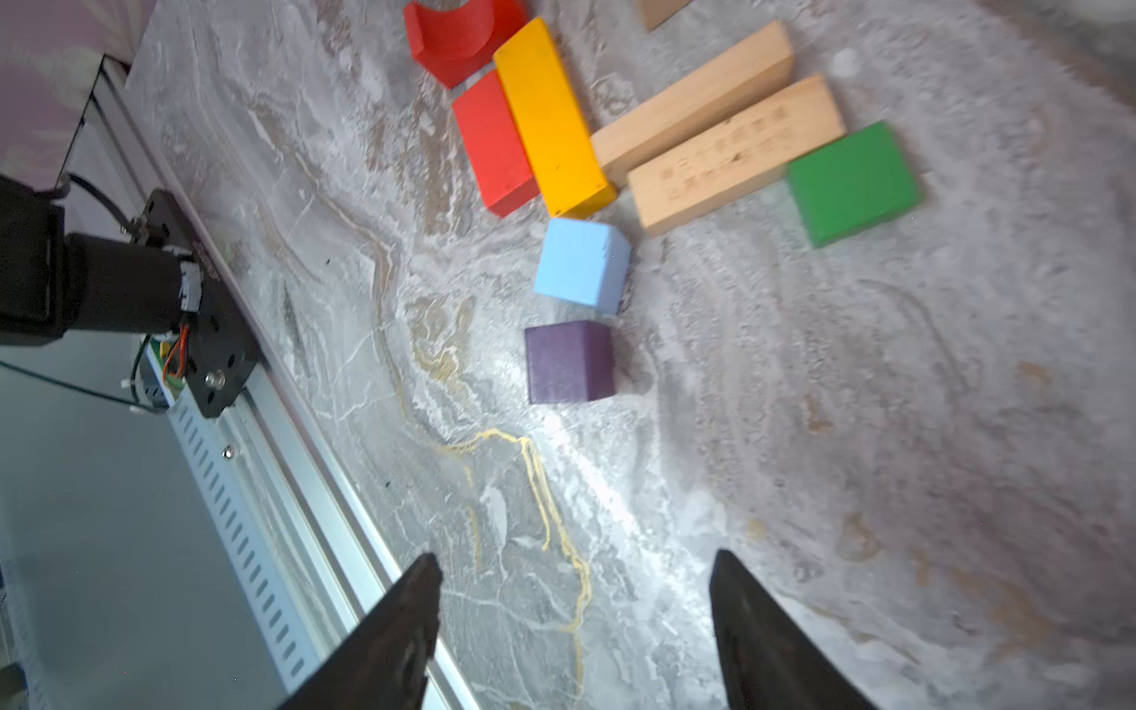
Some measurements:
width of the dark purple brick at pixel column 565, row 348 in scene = 3.7cm
